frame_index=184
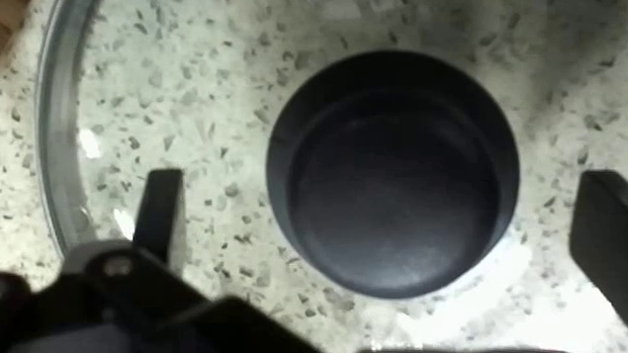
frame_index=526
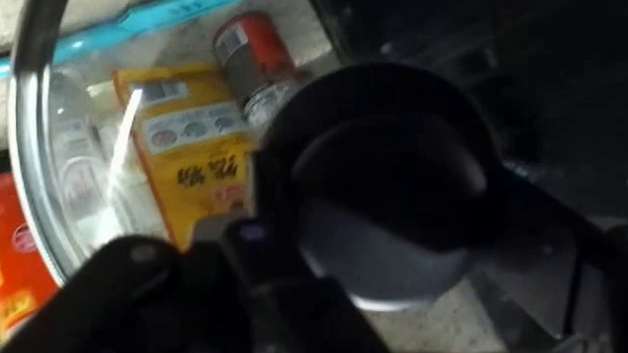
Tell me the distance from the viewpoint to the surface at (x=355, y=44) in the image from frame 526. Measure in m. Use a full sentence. Seen from the camera, the surface at (x=355, y=44) in the image from frame 526 lies at a depth of 0.521 m.
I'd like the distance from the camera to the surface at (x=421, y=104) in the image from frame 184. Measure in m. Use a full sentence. The camera is separated from the surface at (x=421, y=104) in the image from frame 184 by 0.145 m.
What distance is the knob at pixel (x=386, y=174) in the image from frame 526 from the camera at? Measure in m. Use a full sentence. Seen from the camera, the knob at pixel (x=386, y=174) in the image from frame 526 lies at a depth of 0.150 m.
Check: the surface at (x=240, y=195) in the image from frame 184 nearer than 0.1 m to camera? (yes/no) no
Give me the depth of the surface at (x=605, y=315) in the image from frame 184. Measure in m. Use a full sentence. The estimated depth of the surface at (x=605, y=315) in the image from frame 184 from the camera is 0.207 m.
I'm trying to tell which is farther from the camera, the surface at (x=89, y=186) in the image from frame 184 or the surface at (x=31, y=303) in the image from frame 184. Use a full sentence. Comparing the surface at (x=89, y=186) in the image from frame 184 with the surface at (x=31, y=303) in the image from frame 184, the object at greater depth is the surface at (x=89, y=186) in the image from frame 184.
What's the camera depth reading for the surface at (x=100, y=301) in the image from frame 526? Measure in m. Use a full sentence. The scene depth at the surface at (x=100, y=301) in the image from frame 526 is 0.104 m.
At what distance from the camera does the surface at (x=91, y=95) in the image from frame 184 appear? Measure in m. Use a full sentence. The camera sees the surface at (x=91, y=95) in the image from frame 184 at a depth of 0.204 m.
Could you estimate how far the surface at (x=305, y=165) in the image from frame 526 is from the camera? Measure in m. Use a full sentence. The surface at (x=305, y=165) in the image from frame 526 lies at roughly 0.151 m from the camera.
